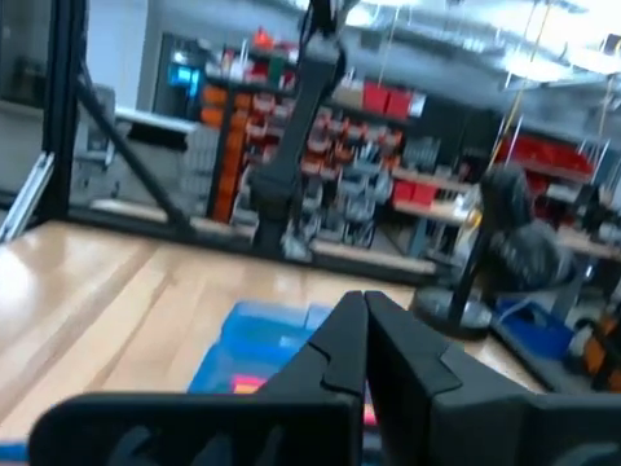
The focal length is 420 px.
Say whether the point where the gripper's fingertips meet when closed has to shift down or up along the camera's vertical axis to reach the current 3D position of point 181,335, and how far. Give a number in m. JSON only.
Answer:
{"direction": "down", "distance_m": 0.092}

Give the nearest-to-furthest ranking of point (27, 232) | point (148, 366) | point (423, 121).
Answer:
1. point (148, 366)
2. point (27, 232)
3. point (423, 121)

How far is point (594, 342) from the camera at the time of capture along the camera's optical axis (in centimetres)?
230.4

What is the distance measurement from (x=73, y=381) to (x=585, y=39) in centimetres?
501.3

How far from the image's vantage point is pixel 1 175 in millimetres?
2873

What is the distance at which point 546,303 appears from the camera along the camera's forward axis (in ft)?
9.898

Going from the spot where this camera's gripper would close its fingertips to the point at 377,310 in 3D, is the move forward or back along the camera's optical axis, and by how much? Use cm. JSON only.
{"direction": "back", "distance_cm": 1.9}

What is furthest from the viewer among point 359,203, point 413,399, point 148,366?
point 359,203

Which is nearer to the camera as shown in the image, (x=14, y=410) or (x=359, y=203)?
(x=14, y=410)

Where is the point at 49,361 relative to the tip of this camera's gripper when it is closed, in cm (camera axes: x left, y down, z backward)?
(24.1, 9.4, -26.1)

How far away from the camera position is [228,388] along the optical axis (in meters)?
0.358

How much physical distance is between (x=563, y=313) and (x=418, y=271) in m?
2.649

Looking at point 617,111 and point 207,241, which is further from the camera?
point 617,111

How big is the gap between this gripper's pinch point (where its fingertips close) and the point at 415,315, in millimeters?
548

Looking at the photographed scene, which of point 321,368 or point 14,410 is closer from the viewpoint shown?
point 321,368

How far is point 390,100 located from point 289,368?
2264mm

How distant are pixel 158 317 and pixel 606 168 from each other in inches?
195.37

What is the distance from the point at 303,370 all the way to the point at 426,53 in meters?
4.620

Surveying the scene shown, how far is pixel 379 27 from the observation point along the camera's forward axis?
412.4cm

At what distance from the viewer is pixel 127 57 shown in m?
4.294

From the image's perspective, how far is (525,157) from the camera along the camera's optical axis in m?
3.638

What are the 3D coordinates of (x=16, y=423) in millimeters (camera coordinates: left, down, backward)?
(210, 136, -301)

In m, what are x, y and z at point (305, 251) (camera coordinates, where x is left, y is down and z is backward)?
(0.007, 0.034, -0.755)

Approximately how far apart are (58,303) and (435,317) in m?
0.479

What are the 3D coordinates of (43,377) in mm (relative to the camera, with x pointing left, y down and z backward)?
(221, 119, -349)

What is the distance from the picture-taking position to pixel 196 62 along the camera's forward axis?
431.9 centimetres

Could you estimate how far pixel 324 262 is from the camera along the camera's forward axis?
0.743 m
